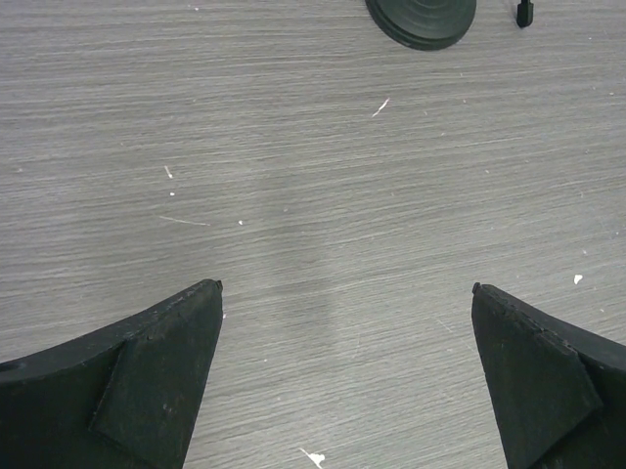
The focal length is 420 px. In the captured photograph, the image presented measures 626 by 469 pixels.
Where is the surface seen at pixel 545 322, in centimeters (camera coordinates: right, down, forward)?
(5.6, 2.1, 9.6)

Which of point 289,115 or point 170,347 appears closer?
point 170,347

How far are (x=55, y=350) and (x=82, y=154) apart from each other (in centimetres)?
28.3

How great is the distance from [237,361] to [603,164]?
391 millimetres

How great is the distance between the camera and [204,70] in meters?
0.35

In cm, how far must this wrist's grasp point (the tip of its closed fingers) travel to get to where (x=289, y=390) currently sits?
20.1

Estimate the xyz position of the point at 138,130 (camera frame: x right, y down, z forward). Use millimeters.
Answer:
(-134, -80, 340)

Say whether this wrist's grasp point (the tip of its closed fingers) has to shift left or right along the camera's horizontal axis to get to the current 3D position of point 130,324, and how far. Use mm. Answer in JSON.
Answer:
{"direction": "left", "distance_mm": 55}

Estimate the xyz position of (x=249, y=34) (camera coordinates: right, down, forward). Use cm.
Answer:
(-5.3, -17.0, 36.6)

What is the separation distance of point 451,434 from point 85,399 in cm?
32.4

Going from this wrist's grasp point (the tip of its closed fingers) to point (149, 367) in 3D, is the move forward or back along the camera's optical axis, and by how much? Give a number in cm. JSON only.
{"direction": "back", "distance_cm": 4.9}

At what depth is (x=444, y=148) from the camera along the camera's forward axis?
0.37 meters

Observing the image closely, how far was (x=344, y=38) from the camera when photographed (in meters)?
0.38

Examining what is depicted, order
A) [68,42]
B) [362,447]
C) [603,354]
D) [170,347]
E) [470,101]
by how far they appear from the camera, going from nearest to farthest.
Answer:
1. [603,354]
2. [170,347]
3. [362,447]
4. [68,42]
5. [470,101]

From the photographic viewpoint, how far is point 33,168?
32.5 centimetres

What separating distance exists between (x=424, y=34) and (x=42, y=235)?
350 millimetres

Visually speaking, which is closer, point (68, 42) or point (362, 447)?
point (362, 447)

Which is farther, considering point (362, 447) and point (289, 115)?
point (289, 115)

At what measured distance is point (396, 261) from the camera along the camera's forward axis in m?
0.35

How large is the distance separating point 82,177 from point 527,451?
0.33m

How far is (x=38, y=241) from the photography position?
31.7 centimetres

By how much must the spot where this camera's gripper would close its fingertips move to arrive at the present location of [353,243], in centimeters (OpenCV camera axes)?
(2.2, -1.1, 19.8)

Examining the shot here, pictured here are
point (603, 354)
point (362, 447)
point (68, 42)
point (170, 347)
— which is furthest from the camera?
point (68, 42)

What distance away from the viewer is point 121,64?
1.138 ft

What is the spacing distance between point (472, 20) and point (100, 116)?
0.34 m

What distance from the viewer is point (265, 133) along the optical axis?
0.35m

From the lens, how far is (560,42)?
0.41 meters
